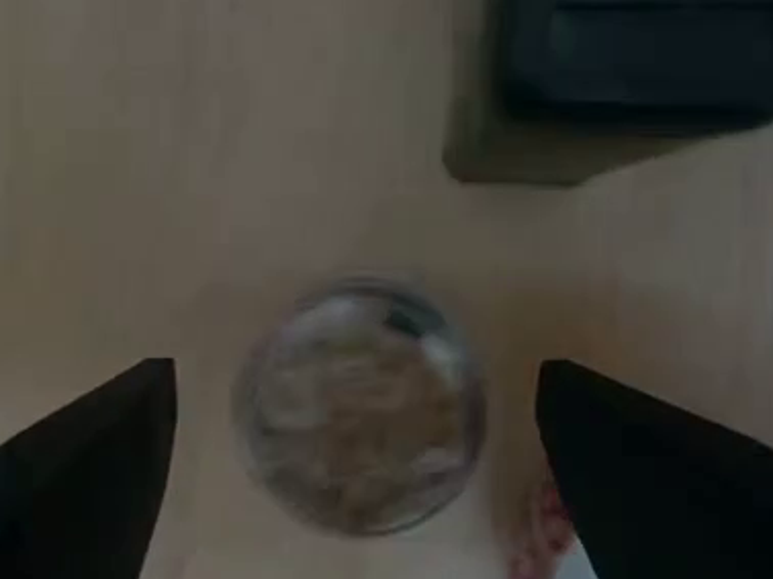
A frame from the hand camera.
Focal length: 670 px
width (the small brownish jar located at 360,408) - 0.056 metres
